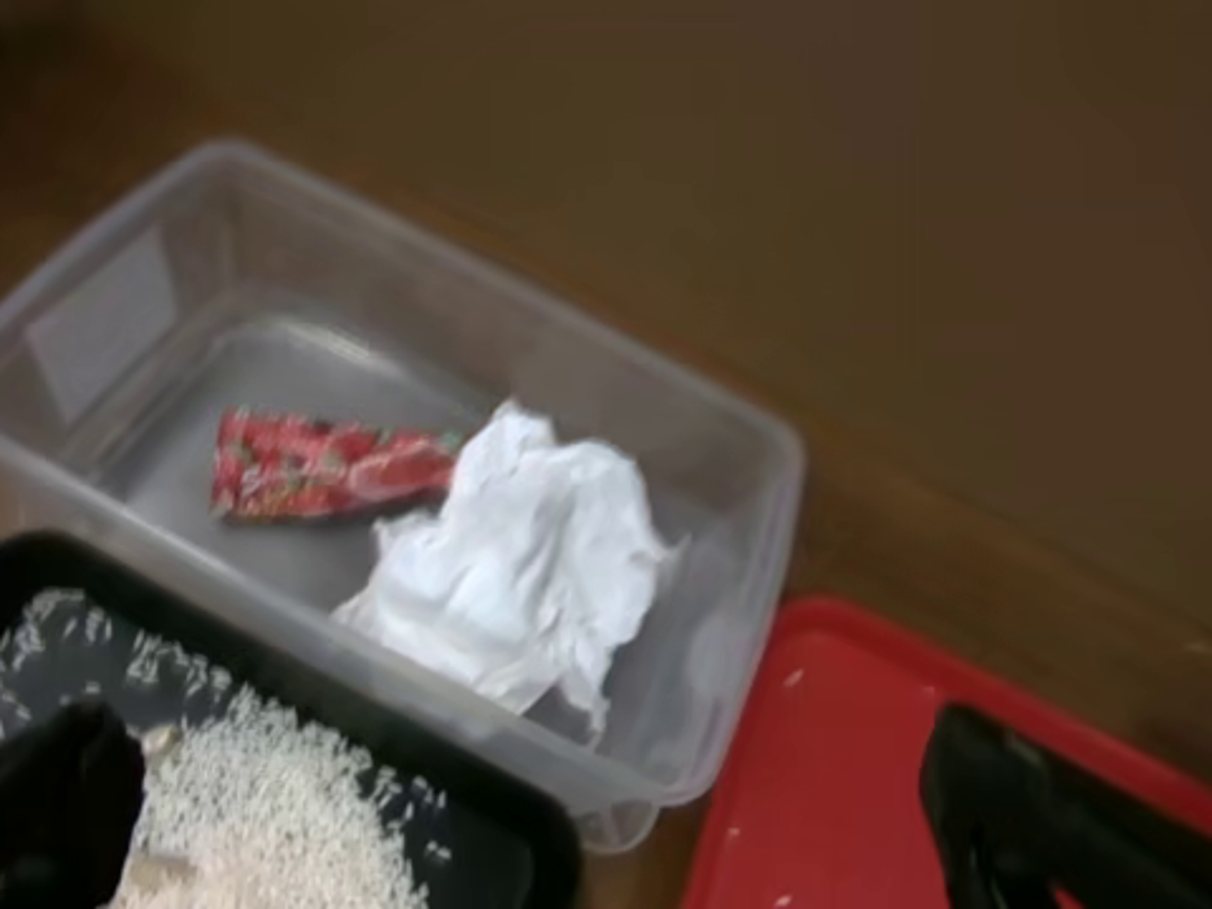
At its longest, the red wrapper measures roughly 112 millimetres.
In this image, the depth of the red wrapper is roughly 413 millimetres.
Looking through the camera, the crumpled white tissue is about 369 millimetres away.
